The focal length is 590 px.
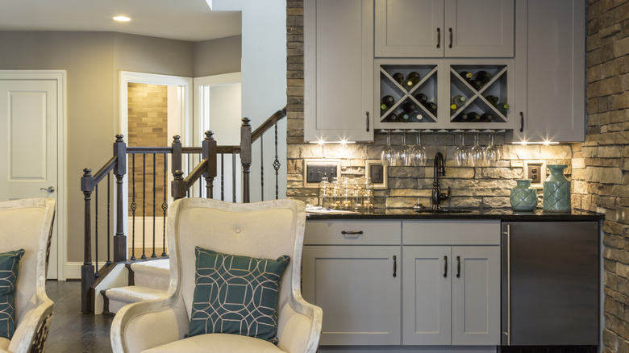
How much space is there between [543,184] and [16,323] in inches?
125

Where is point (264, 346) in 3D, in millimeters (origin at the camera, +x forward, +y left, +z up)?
(2332, 196, -674)

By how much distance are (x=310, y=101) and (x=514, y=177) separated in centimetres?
153

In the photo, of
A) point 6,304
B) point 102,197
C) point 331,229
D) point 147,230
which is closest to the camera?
point 6,304

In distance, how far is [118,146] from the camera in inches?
187

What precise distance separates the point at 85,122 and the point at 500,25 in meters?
4.19

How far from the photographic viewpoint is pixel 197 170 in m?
3.75

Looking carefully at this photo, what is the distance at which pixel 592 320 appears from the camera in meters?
3.53

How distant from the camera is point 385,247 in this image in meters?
3.52

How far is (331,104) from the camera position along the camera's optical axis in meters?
3.76

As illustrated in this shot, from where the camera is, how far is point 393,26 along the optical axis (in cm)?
376

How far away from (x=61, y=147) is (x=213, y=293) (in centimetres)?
417

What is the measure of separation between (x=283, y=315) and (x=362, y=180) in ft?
5.19

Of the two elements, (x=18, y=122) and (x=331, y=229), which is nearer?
(x=331, y=229)

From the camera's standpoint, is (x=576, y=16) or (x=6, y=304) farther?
(x=576, y=16)

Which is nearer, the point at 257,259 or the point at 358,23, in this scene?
the point at 257,259

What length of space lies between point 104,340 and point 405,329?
76.6 inches

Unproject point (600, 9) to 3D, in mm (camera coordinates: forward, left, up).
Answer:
(3604, -1745, 1021)

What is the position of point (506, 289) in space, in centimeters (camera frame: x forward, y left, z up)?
(352, -114, -67)

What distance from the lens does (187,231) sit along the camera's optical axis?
271cm

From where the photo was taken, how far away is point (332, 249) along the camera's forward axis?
352 cm

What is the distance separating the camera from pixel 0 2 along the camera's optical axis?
495cm

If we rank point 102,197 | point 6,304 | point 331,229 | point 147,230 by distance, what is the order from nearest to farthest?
point 6,304, point 331,229, point 102,197, point 147,230
